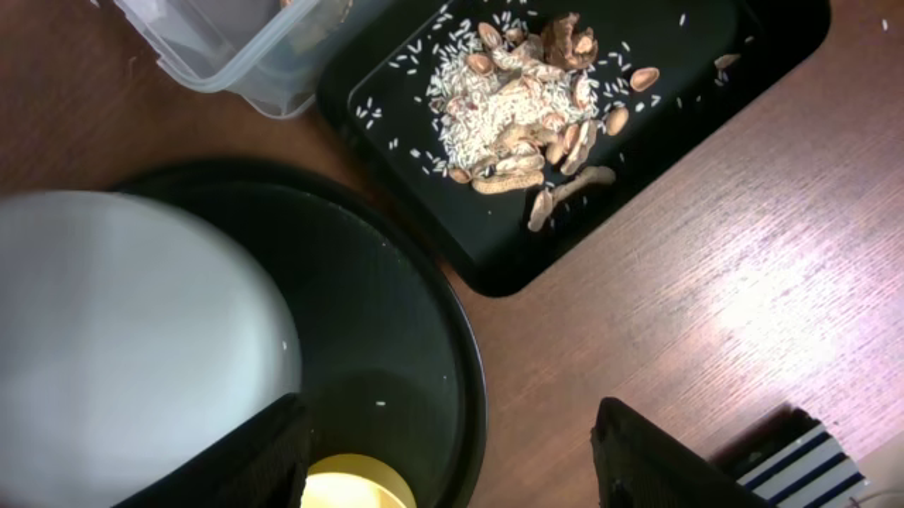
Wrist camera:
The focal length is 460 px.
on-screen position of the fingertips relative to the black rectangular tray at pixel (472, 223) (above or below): below
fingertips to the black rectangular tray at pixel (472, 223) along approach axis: 9.2 inches
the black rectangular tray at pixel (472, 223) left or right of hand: right
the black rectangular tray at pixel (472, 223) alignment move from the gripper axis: 0.6 inches to the right / 1.8 inches down
